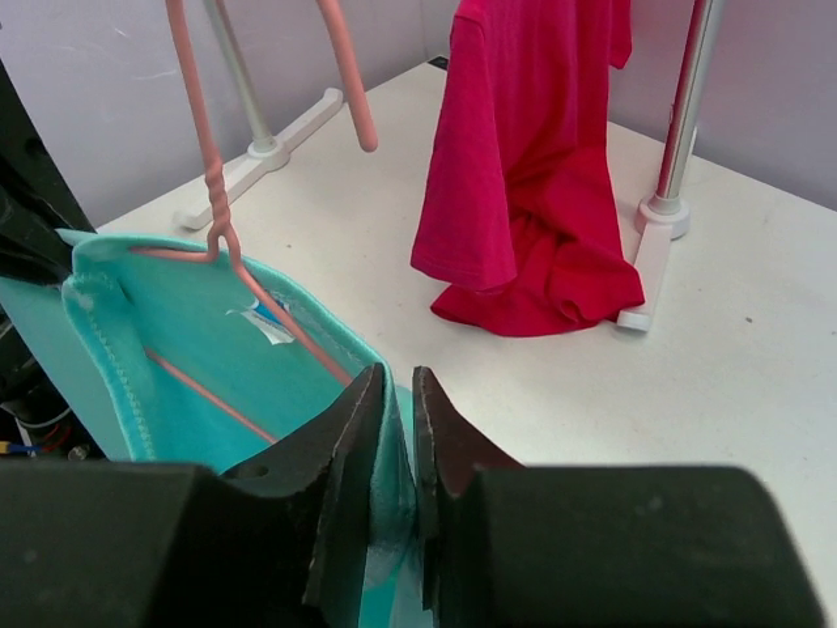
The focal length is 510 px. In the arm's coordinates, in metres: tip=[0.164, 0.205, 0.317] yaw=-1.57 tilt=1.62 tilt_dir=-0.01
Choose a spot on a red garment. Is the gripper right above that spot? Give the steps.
Red garment: pixel (532, 62)
Going straight down, the gripper lands at: (458, 619)
Gap right in the picture ≈ 0.095 m
Gap up in the picture ≈ 0.368 m
Picture right, in the arm's axes = (cos(yaw), sin(yaw)) = (cos(-1.57), sin(-1.57)) = (0.001, -1.000)
Picture up, in the arm's axes = (-sin(yaw), cos(yaw)) = (1.000, 0.001)
Move = gap right × picture right + gap up × picture up = 0.095 × (0.001, -1.000) + 0.368 × (1.000, 0.001) = (0.368, -0.095) m
Target = tip + move = (0.164, 0.205) + (0.368, -0.095) = (0.532, 0.110) m
Length of the move = √(0.368² + (-0.095)²) = 0.380 m
Lined up (within 0.02 m)? 0.380 ≥ 0.02, so no
